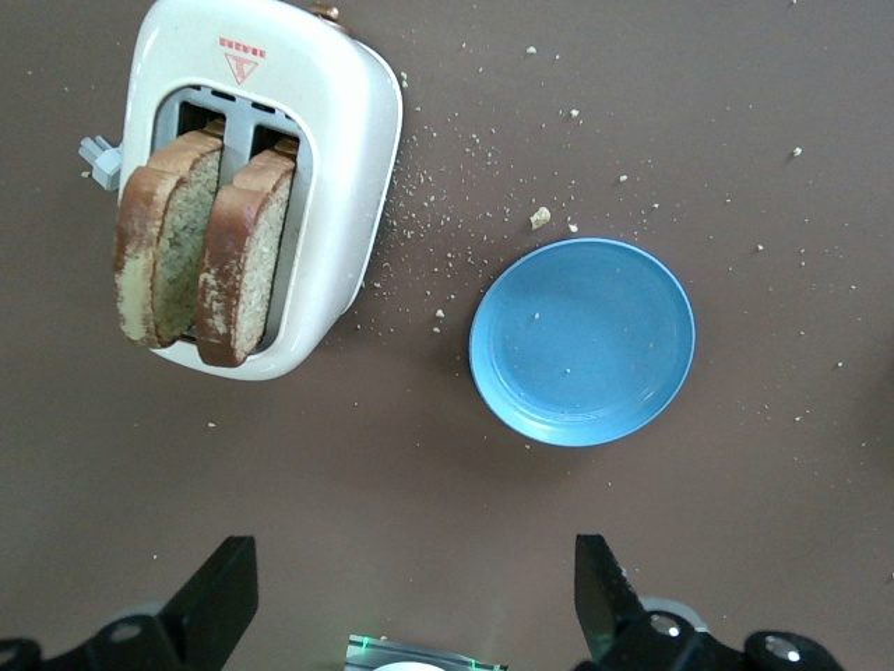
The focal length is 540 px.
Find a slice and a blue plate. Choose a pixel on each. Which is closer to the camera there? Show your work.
Slice: pixel (243, 234), depth: about 24.1 cm
Blue plate: pixel (581, 338), depth: about 49.3 cm
Comparison: 24.1 < 49.3
Closer: slice
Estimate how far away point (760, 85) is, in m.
0.419
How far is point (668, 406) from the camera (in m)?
0.489
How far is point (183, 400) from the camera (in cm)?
53.5
